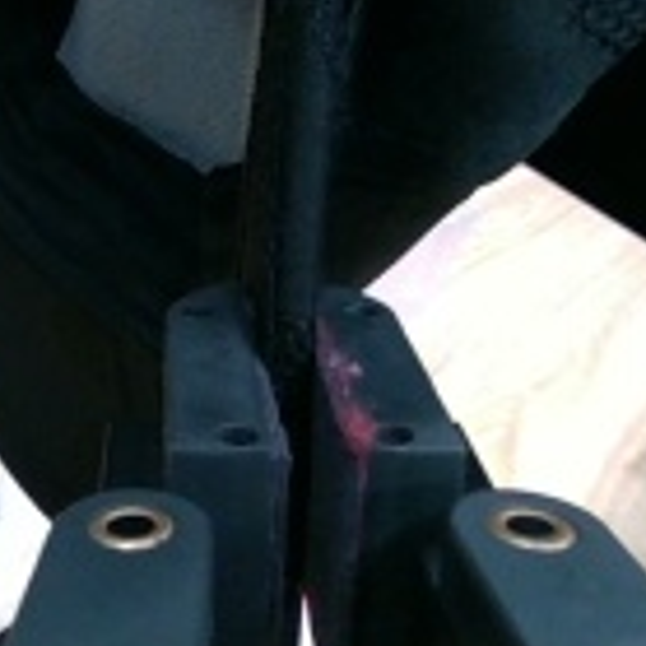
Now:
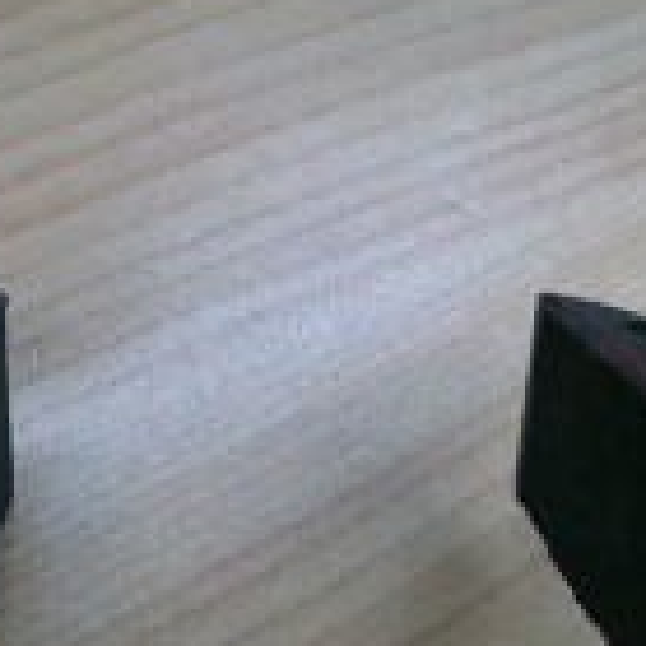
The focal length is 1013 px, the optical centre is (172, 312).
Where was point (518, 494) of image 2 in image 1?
out of view
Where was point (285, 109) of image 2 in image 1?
out of view
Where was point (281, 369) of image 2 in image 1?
out of view
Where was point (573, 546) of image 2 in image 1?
on the gripper
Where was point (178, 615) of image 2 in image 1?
out of view
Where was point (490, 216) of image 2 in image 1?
out of view
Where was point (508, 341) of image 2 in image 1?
out of view
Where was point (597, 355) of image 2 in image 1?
on the gripper
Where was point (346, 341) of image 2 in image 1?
out of view
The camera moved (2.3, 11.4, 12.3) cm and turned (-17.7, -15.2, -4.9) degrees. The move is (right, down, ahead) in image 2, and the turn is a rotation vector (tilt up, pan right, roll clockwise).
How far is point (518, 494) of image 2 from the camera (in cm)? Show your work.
Same point in image 1: out of view, so can't triangulate
Estimated depth ≈ 11.8 cm
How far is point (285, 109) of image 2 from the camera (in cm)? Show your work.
Same point in image 1: out of view, so can't triangulate
Estimated depth ≈ 14.5 cm
